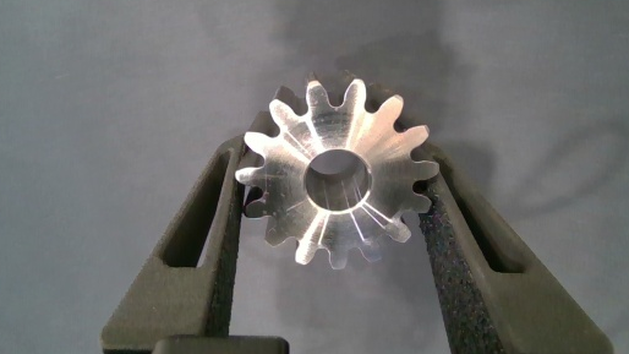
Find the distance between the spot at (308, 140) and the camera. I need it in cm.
9.6 centimetres

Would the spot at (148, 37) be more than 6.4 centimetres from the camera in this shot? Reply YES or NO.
YES

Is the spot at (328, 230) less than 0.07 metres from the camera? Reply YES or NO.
NO

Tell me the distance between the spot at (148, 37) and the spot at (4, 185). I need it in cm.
11.5 centimetres

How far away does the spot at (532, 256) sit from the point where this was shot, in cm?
8.2 centimetres

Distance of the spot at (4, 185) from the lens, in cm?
19.2 centimetres

